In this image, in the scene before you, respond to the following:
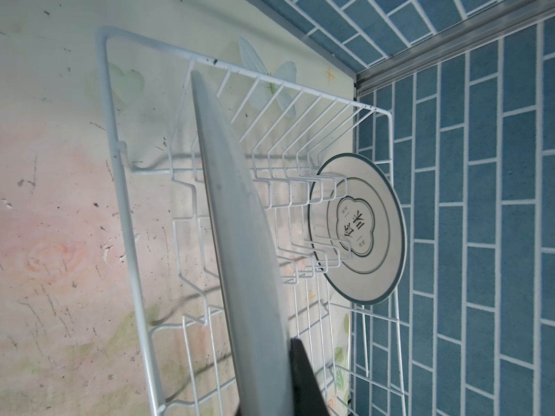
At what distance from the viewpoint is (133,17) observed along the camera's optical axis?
0.236m

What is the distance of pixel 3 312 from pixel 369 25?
0.555 m

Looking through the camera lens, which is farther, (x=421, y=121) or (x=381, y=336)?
(x=381, y=336)

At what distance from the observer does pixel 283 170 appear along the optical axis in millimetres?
329

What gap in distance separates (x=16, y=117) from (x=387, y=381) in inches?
26.10

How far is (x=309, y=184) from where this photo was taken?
1.286 feet

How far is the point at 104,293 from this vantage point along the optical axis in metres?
0.213

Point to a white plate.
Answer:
(242, 252)

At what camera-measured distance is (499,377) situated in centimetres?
34.9

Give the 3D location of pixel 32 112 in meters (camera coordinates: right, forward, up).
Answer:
(-0.193, 0.189, 0.070)

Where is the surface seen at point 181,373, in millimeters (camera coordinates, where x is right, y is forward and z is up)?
(-107, 254, -173)

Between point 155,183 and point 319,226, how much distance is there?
0.240 metres

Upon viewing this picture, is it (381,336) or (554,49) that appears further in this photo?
(381,336)

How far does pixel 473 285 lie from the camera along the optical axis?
0.383 meters

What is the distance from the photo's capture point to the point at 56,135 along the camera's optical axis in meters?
0.197

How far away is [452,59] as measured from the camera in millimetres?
431

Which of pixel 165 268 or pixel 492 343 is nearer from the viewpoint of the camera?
pixel 165 268

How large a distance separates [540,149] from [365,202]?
0.943 feet
